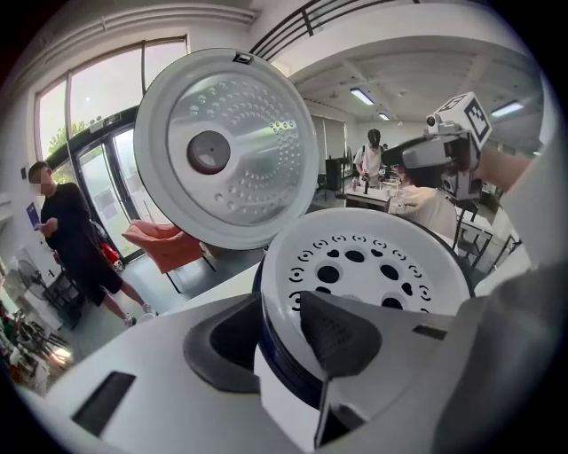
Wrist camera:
the point at (256, 255) compared to the point at (317, 155), nearer: The point at (317, 155)
the point at (257, 261) or the point at (319, 195) in front: The point at (257, 261)
the point at (358, 118) depth: 4.33 m
measured depth of the point at (368, 191): 1.67 m
the point at (180, 253) range from camera: 1.19 m
